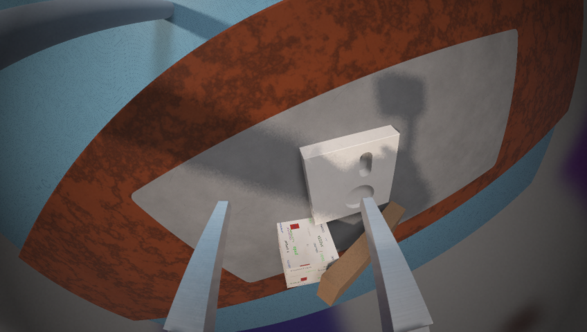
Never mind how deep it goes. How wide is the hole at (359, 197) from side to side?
0.04m
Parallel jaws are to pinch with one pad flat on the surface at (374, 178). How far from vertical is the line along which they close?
0°
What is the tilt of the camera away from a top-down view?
40°
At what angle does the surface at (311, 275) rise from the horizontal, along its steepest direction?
0°
